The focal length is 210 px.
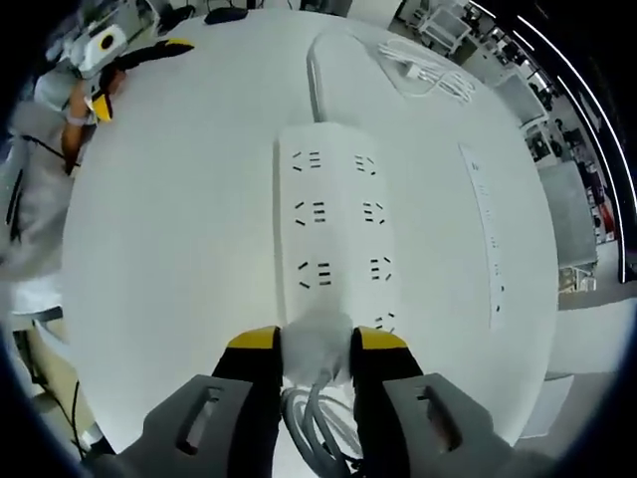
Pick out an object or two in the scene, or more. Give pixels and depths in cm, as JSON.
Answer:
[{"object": "long thin white bar", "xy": [488, 234], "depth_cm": 23.0}, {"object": "white desk", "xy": [169, 249], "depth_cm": 14.5}, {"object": "white charger", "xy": [317, 339], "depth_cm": 9.0}, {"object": "white power strip", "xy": [333, 224], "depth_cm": 14.7}]

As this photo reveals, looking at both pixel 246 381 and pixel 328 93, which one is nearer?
pixel 246 381

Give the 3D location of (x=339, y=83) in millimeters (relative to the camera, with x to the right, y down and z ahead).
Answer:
(29, -207, 223)

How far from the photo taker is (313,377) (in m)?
0.08

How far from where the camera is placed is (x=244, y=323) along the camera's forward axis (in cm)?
14.8

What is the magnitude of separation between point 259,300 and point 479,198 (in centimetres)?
31.3

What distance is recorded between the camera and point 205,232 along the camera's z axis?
155mm

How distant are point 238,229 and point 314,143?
0.305ft

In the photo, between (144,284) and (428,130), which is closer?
(144,284)

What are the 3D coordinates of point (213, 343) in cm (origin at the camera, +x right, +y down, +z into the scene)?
(-8.3, 8.3, 13.9)

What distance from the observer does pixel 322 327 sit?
95 millimetres

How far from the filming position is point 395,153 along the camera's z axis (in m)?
0.21

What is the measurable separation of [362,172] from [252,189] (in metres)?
0.09

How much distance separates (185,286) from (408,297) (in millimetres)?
197

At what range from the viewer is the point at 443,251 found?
0.661 ft

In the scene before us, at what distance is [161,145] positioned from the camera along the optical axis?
0.519 feet

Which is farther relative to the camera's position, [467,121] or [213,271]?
[467,121]

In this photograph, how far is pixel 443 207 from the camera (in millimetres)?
214
